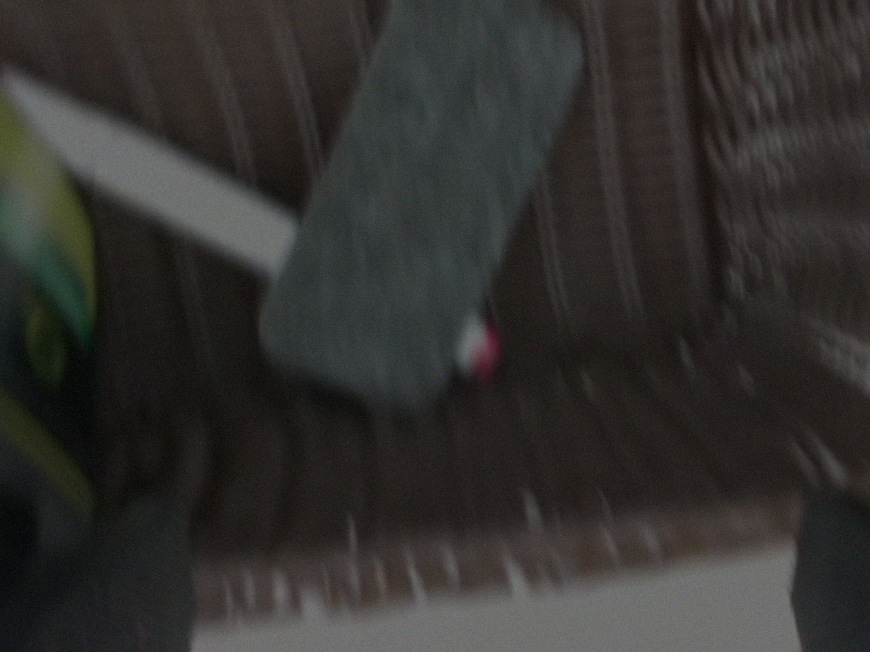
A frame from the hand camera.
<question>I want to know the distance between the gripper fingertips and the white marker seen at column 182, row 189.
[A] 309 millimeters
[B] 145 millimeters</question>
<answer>[B] 145 millimeters</answer>
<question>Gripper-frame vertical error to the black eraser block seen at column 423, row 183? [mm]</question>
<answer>up: 16 millimeters</answer>
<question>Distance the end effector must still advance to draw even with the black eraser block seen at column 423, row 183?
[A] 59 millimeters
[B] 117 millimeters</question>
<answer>[B] 117 millimeters</answer>
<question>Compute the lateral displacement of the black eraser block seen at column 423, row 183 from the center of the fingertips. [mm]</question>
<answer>left: 14 millimeters</answer>
